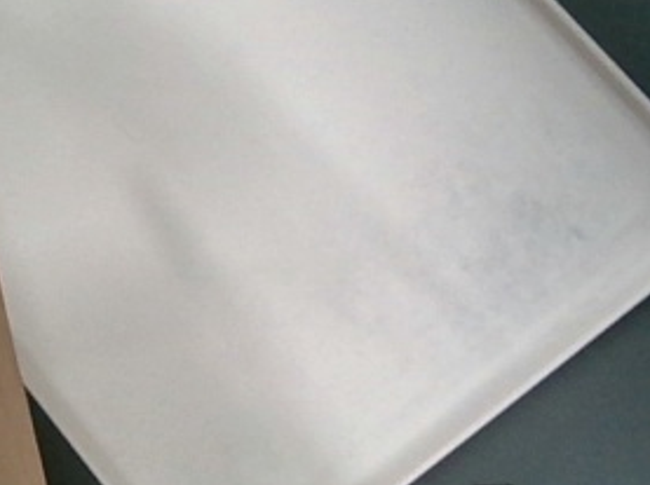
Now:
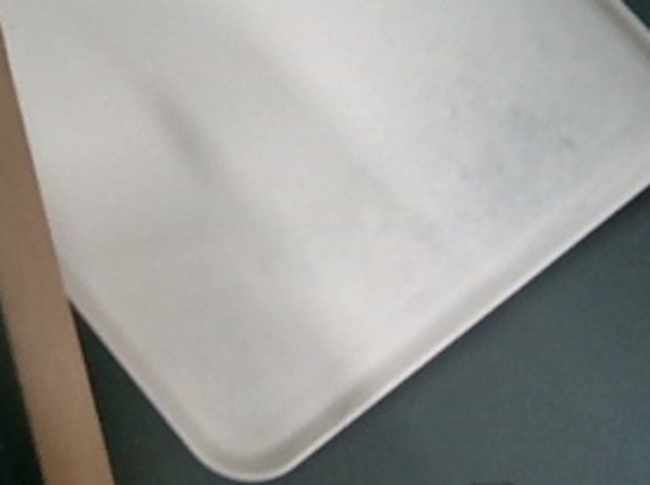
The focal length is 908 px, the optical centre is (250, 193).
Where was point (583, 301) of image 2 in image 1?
[595, 404]
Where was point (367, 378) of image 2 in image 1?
out of view
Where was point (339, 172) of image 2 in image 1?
[330, 261]
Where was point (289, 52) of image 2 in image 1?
[277, 132]
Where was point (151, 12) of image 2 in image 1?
[127, 87]
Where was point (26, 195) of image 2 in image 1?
out of view
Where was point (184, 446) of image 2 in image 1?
out of view
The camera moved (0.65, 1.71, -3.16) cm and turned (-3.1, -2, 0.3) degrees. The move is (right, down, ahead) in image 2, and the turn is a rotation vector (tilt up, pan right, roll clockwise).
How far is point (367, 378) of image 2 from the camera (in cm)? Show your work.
Same point in image 1: out of view, so can't triangulate
Depth ~ 41.1 cm
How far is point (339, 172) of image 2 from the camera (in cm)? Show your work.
Same point in image 1: (330, 261)
Lens distortion: small
With the camera's turn undone = (330, 261) rotated by (3.1, 2, -0.3) degrees = (362, 211)
Shift in y = 211 - 172 = 39 px
Pixels from centre = 211 - 193 = 18 px
Depth = (focal length * move down - pixels from centre * move ahead) / shift = (908 * 1.71 - 18 * (-3.16)) / 39 = (1552.68 - (-56.88)) / 39 = 1609.56 / 39 = 41.3 cm
